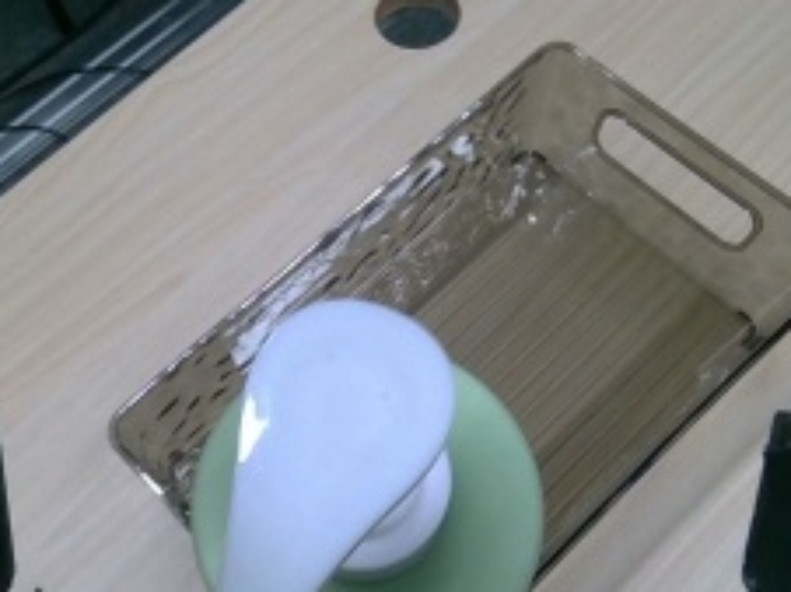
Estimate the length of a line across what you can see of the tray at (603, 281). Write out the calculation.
Real span ≈ 17.0 cm
Opposite edges: (350, 216), (622, 488)
Span in pixels = sqrt((622 - 350)^2 + (488 - 216)^2) = 385 px
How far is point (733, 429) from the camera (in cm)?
34.8
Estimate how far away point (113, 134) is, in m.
0.439
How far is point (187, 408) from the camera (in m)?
0.338
